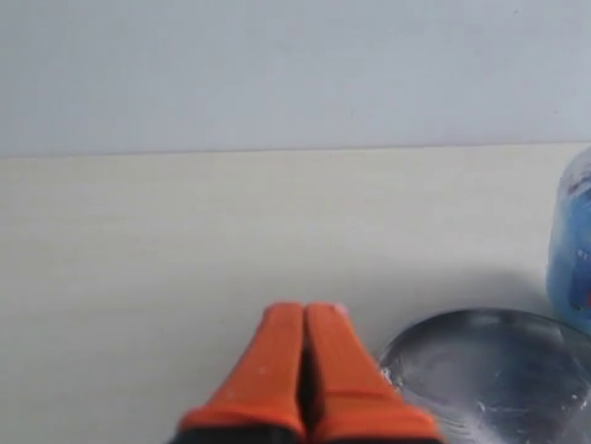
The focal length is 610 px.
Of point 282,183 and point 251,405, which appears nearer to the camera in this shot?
point 251,405

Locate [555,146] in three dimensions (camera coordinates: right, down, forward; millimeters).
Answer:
(314, -91, 732)

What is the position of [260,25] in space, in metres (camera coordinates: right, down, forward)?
(-0.033, -0.186, 0.569)

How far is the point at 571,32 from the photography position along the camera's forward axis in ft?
2.094

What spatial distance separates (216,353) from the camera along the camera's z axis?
46.9 centimetres

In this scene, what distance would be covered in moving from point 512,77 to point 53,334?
0.524 m

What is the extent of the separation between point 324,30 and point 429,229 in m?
0.220

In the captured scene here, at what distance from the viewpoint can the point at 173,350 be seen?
46.8 cm

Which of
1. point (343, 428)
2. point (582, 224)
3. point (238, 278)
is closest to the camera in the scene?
point (343, 428)

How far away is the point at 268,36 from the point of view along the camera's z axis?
0.579 meters

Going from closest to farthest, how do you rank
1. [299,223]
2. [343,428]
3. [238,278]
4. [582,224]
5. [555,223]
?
[343,428]
[582,224]
[555,223]
[238,278]
[299,223]

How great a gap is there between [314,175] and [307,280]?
152 millimetres

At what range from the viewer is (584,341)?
492 millimetres

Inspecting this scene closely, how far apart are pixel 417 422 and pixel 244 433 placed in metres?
0.022

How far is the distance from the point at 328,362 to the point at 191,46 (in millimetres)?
523

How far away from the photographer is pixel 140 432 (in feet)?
1.373

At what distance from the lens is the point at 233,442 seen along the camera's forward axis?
7.3 centimetres

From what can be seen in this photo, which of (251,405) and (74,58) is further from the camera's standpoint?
(74,58)

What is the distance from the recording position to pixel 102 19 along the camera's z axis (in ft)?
1.765

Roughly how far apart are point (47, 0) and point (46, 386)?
0.317 metres

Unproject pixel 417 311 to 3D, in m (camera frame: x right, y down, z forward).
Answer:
(0.103, 0.075, 0.518)

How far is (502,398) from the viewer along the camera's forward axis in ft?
1.496

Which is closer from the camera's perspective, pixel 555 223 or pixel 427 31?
pixel 555 223
